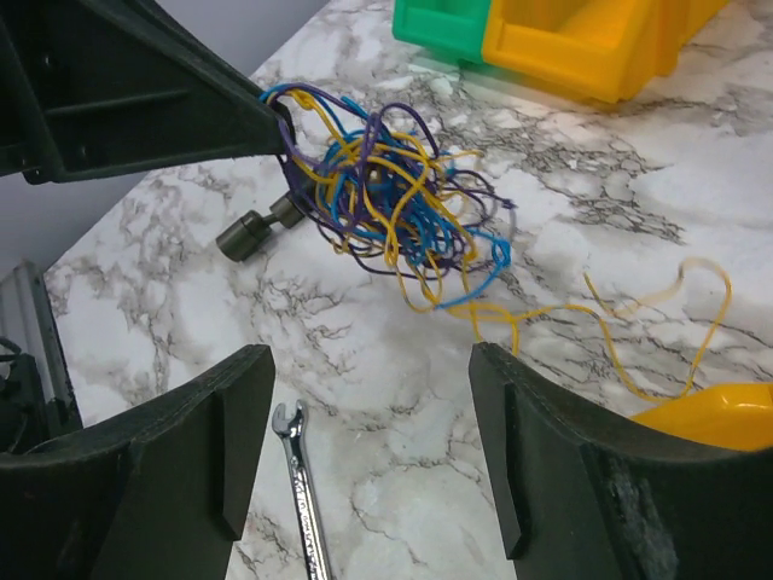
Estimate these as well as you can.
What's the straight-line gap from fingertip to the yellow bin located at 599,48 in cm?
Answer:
26.3
